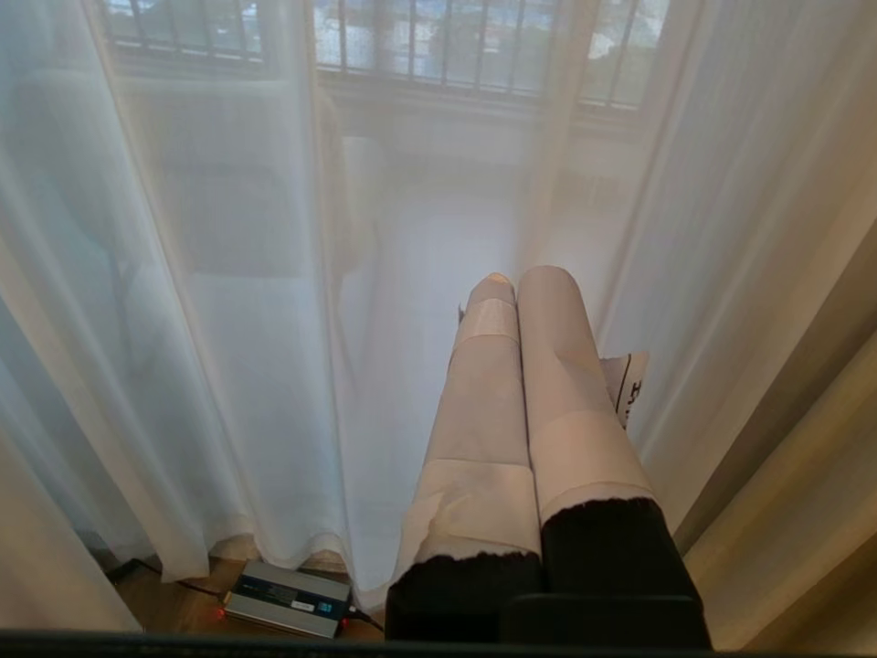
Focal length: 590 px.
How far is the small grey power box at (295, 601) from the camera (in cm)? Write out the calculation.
Actual size ≈ 22.4 cm
Edge pixels: (233, 586), (346, 614)
Apparent size = √((346 - 233)² + (614 - 586)²) = 116 px
Depth = focal length · actual size / apparent size = 590 · 22.4 / 116 = 113.9 cm
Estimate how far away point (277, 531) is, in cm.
108.8
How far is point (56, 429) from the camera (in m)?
0.802
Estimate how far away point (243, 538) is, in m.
1.162
